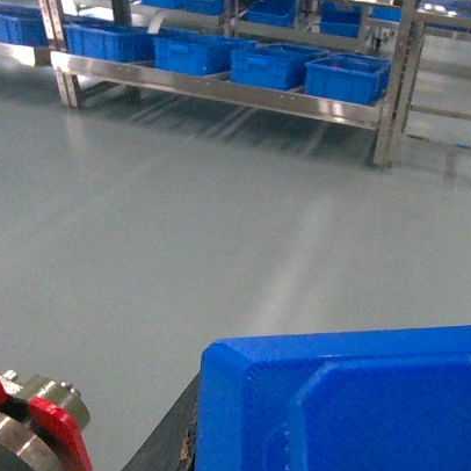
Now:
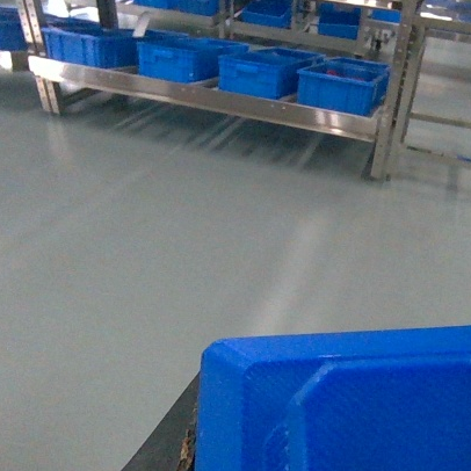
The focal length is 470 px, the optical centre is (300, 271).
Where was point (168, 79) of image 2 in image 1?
[183, 72]
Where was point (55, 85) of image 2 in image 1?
[73, 79]
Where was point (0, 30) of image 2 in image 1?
[23, 27]
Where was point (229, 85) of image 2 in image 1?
[240, 77]
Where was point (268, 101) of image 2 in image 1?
[277, 92]
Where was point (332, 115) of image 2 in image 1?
[337, 105]
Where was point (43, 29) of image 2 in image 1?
[65, 26]
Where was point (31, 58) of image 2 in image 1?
[53, 53]
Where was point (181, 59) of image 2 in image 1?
[195, 54]
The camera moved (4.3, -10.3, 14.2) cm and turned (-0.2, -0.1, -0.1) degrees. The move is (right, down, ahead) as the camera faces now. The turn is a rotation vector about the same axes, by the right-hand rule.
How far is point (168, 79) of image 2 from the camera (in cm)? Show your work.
Match in image 1: (183, 72)
Lens distortion: small
Without the rotation = (183, 72) rotated by (0.2, 0.1, 0.1) degrees = (184, 70)
Shift in x = 184 - 168 = 16 px
Pixels from centre = 184 - 300 = -116 px
Depth = (focal length * move right - pixels from centre * move ahead) / shift = (470 * 4.3 - (-116) * 14.2) / 16 = (2021 - (-1647.2)) / 16 = 3668.2 / 16 = 229.3 cm
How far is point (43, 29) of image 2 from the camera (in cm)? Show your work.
Match in image 1: (65, 26)
Lens distortion: small
Without the rotation = (65, 26) rotated by (0.2, 0.1, 0.1) degrees = (66, 24)
Shift in x = 66 - 43 = 23 px
Pixels from centre = 66 - 300 = -234 px
Depth = (focal length * move right - pixels from centre * move ahead) / shift = (470 * 4.3 - (-234) * 14.2) / 23 = (2021 - (-3322.8)) / 23 = 5343.8 / 23 = 232.3 cm
